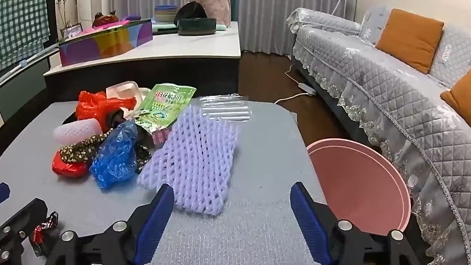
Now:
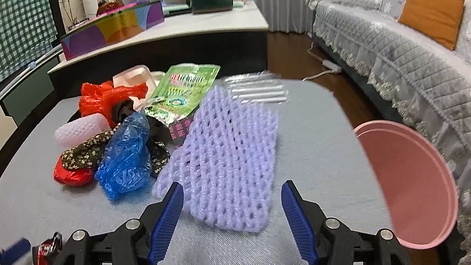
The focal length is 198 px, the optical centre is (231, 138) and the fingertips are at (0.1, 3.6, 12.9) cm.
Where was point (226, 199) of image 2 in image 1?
[192, 188]
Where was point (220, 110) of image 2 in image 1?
[192, 123]
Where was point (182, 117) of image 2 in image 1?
[163, 127]
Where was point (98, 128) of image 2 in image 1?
[93, 131]
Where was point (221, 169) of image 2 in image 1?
[189, 167]
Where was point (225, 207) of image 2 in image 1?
[190, 194]
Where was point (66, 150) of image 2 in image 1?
[64, 146]
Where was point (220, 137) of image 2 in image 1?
[190, 144]
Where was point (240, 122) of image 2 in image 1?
[207, 133]
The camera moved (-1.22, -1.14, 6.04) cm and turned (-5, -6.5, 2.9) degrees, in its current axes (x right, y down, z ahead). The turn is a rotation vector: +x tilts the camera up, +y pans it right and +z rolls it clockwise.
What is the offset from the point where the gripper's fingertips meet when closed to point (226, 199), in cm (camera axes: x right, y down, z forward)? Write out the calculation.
Same point in image 1: (192, 188)
Lens distortion: small
Without the rotation = (192, 188) rotated by (5, 6.5, -2.9) degrees = (217, 171)
Shift in y = 171 - 199 = -28 px
Pixels from centre = 171 - 138 = 33 px
Depth = (focal length * move down - pixels from centre * move ahead) / shift = (198 * (-1.14) - 33 * 6.04) / (-28) = (-225.72 - 199.32) / (-28) = -425.04 / (-28) = 15.2 cm
Right of the camera ~ -0.4 cm
Down from the camera ~ 4.9 cm
Offset = (right, down, depth) - fingertips = (-0.4, 4.9, 15.2) - (0.1, 3.6, 12.9) = (-0.5, 1.3, 2.3) cm
If I closed now, would that point be between the fingertips? no
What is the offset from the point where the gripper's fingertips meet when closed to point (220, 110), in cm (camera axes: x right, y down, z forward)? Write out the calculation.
Same point in image 1: (192, 123)
Lens distortion: small
Without the rotation = (192, 123) rotated by (5, 6.5, -2.9) degrees = (214, 107)
Shift in x = 214 - 220 = -6 px, too small to triangulate
Depth ~ 19.9 cm
Right of the camera = (x - centre x) * depth / focal length = (220 - 231) * 19.9 / 198 = -1.1 cm
Down from the camera = (y - centre y) * depth / focal length = (110 - 138) * 19.9 / 198 = -2.8 cm
Offset = (right, down, depth) - fingertips = (-1.1, -2.8, 19.9) - (0.1, 3.6, 12.9) = (-1.2, -6.4, 7.0) cm
If I closed now, would that point be between the fingertips? no
